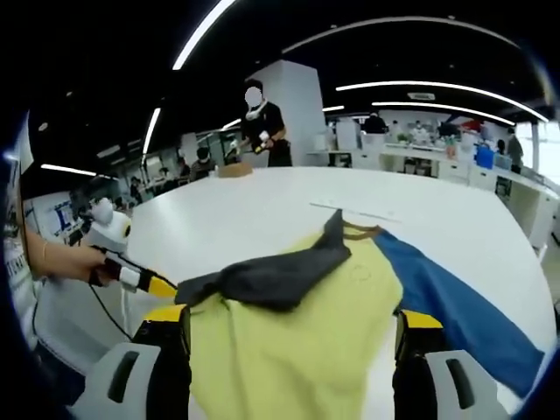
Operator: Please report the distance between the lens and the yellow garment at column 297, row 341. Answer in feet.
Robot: In this image, the depth of the yellow garment at column 297, row 341 is roughly 0.6 feet.
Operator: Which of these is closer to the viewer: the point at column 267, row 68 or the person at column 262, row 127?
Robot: In this photo, of the point at column 267, row 68 and the person at column 262, row 127, the one closer to the camera is the person at column 262, row 127.
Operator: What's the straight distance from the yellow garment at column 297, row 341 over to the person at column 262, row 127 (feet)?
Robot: The direct distance between the yellow garment at column 297, row 341 and the person at column 262, row 127 works out to 5.8 feet.
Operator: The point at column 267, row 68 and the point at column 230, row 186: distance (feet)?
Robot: The straight-line distance between the point at column 267, row 68 and the point at column 230, row 186 is 9.8 feet.
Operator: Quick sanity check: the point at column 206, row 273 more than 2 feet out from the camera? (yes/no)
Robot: No.
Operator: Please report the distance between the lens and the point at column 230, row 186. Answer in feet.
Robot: From the lens, the point at column 230, row 186 is about 3.4 feet away.
